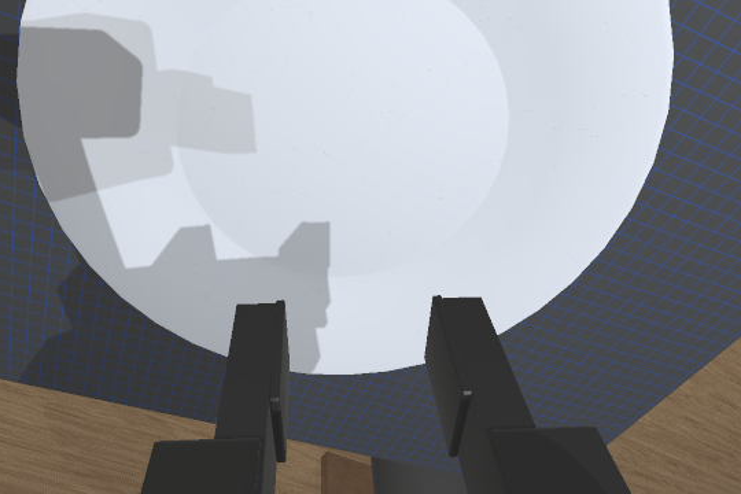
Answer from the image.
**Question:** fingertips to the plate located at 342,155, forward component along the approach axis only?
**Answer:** Roughly 10.9 centimetres.

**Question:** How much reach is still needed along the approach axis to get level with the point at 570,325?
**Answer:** Roughly 11.3 centimetres.

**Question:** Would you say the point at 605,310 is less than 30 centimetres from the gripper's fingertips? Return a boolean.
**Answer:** true

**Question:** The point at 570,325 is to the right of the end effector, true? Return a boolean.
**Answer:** true

